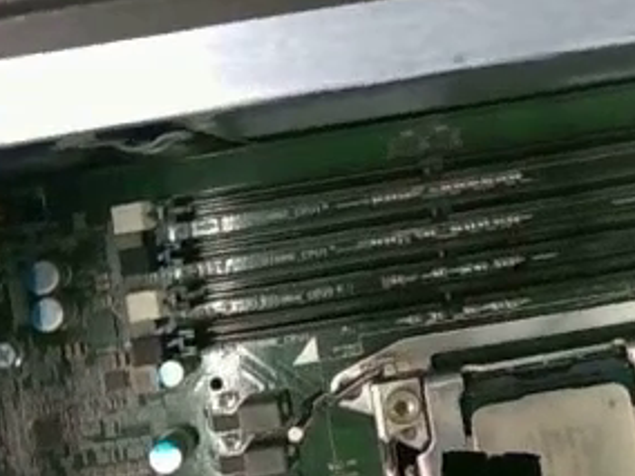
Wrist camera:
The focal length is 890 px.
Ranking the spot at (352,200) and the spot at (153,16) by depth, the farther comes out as the spot at (352,200).
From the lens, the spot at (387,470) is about 216 millimetres away.
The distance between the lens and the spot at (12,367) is 231 millimetres.
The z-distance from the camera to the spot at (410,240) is 216 millimetres.
